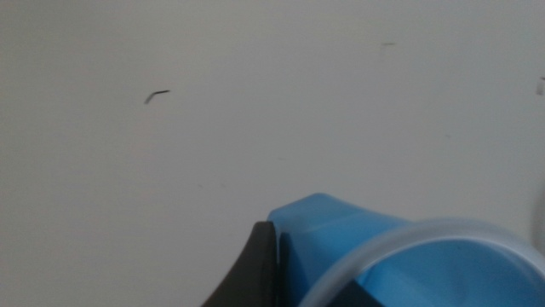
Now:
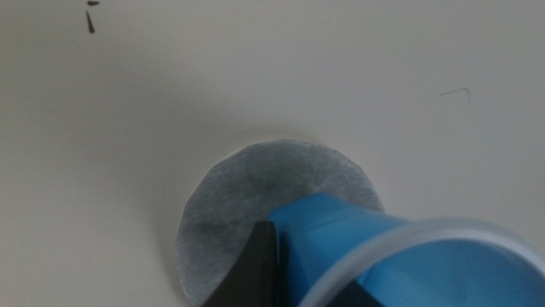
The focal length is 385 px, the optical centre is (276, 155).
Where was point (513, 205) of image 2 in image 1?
out of view
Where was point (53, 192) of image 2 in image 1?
[499, 185]
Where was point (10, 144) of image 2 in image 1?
[483, 153]
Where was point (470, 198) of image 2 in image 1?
out of view
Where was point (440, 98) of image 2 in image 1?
out of view
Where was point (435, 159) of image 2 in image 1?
out of view
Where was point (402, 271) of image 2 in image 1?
moved
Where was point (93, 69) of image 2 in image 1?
[530, 123]
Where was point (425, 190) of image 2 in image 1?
out of view
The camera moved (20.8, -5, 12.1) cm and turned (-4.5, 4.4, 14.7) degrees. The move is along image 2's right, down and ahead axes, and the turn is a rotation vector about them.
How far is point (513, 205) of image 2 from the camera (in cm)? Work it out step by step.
In image 1: out of view, so can't triangulate
Depth ~ 18.1 cm
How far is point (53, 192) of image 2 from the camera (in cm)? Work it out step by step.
In image 1: (499, 185)
Lens distortion: small
Corrected for the turn = (499, 185) rotated by (4.5, -4.4, -14.7) degrees = (458, 103)
Parallax in x = 458 - 53 = 405 px
Pixels from centre = 458 - 276 = 182 px
Depth = (focal length * move right - pixels from centre * move ahead) / parallax = (385 * 20.8 - 182 * 12.1) / 405 = (8008 - 2202.2) / 405 = 5805.8 / 405 = 14.3 cm
